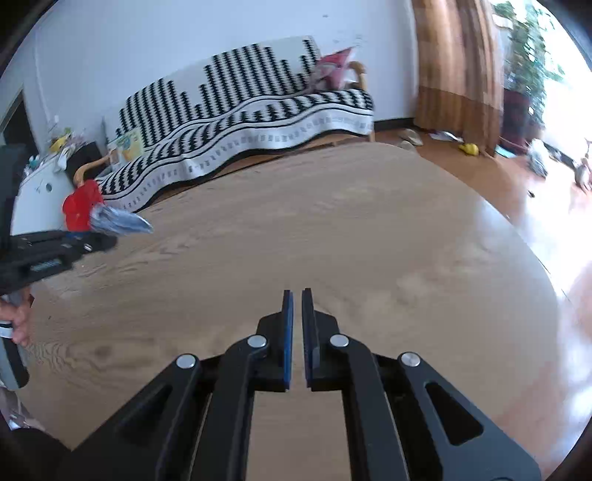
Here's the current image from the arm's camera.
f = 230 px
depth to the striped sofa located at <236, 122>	86.7 centimeters.
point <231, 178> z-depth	44.8 centimeters.
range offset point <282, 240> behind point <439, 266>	7.6 centimeters.
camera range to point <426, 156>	131.5 centimeters.
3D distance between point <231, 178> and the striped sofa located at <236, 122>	58.9 centimeters.
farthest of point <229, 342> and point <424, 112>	Point <424, 112>.
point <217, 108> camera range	116.7 centimeters.
